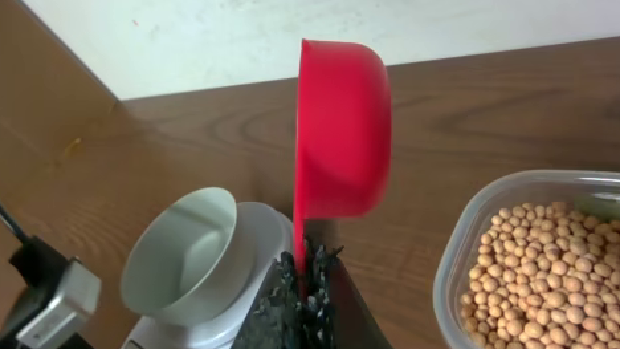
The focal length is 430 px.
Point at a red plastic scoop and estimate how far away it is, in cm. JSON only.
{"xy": [343, 136], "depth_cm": 9.6}
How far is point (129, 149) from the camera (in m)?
0.819
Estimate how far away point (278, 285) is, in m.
0.085
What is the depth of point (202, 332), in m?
0.337
